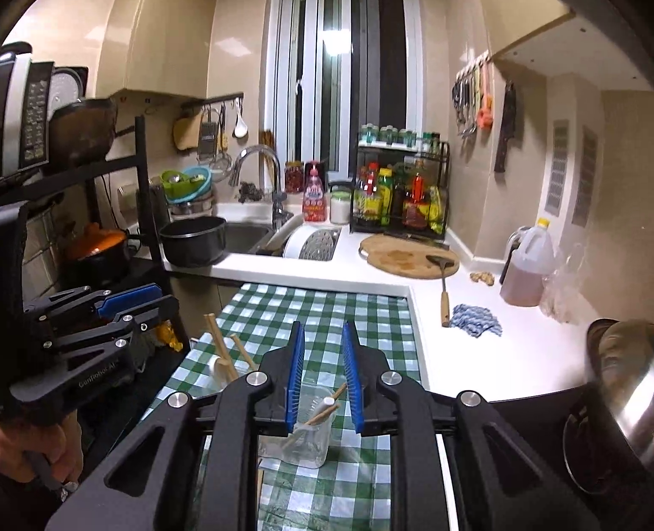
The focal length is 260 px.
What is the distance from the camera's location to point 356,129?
1.120 metres

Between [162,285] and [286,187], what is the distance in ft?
2.359

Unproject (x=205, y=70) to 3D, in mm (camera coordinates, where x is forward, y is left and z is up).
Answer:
(944, 619, 1004)

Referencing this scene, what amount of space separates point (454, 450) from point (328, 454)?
344 mm

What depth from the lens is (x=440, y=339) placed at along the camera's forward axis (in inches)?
19.10

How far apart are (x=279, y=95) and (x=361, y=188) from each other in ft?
2.235

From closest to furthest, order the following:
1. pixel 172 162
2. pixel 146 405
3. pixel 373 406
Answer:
pixel 373 406 < pixel 146 405 < pixel 172 162

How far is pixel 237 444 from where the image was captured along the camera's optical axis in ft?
0.173

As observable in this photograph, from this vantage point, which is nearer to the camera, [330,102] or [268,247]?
[268,247]

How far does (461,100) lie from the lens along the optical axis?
732 millimetres

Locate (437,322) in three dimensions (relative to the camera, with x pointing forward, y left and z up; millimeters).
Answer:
(534, -245, -127)

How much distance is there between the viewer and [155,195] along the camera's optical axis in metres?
0.819

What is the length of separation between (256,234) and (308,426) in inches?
36.89

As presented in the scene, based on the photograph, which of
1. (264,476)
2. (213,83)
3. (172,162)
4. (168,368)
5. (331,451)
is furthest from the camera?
(172,162)

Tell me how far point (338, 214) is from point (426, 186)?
404 mm

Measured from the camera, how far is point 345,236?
1.027 meters

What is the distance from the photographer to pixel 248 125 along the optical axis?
1091 millimetres

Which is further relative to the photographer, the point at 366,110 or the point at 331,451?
the point at 366,110

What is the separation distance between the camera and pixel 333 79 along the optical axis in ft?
3.390

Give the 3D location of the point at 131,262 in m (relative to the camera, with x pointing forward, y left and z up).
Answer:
(0.746, 0.701, 0.010)

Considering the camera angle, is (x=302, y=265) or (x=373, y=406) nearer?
(x=373, y=406)

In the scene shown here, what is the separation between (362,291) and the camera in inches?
28.24

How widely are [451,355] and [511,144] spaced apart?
0.618 m
